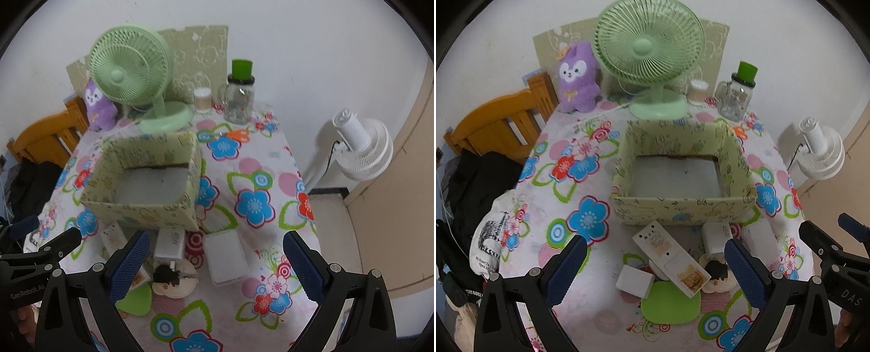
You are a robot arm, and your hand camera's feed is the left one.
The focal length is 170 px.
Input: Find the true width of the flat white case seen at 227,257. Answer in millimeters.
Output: 59 millimeters
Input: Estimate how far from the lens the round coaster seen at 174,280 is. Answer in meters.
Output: 0.237 meters
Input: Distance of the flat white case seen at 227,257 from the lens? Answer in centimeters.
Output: 24.2 centimeters
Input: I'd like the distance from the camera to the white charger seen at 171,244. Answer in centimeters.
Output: 25.2 centimeters
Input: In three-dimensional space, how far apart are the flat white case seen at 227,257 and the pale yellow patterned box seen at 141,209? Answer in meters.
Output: 0.147 meters
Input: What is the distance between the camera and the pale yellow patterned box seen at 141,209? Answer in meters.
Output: 0.215 meters
